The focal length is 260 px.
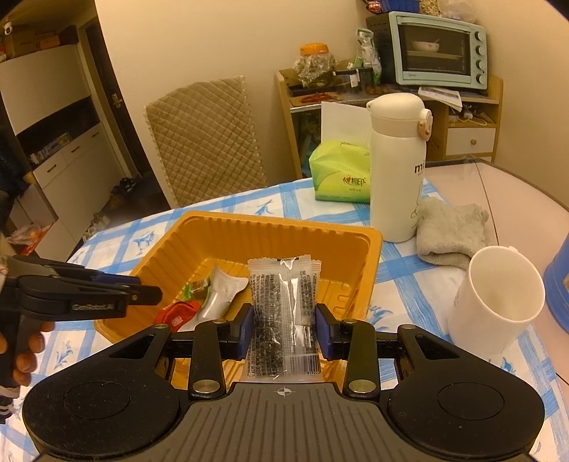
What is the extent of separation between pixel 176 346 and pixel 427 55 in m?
1.120

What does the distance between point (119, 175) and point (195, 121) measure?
231.1cm

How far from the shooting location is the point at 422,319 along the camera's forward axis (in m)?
0.247

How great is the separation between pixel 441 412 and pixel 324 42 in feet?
4.147

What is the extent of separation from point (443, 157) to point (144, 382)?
1.118 m

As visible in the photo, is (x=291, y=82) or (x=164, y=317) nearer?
(x=164, y=317)

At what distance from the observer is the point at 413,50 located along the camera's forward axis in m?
0.686

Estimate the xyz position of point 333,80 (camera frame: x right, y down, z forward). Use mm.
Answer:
(182, -619, 843)

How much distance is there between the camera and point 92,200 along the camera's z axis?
212.2 cm

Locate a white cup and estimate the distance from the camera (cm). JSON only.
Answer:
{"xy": [498, 299], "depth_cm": 20.4}

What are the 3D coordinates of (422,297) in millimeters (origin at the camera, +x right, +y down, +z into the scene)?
(154, 58, 266)

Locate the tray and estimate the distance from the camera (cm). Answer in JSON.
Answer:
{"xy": [285, 222], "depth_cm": 30.4}

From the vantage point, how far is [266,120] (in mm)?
1143

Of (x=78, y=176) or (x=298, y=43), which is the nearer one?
(x=298, y=43)

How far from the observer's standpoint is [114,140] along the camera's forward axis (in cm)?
240.3

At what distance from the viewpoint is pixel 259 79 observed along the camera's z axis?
1010 mm

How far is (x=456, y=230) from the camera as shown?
0.971 ft

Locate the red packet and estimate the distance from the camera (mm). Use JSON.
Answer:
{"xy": [178, 313], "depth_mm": 287}

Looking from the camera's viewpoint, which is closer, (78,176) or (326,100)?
(326,100)

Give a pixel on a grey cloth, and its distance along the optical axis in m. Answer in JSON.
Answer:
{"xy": [452, 231], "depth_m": 0.296}

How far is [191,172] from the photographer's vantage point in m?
1.055
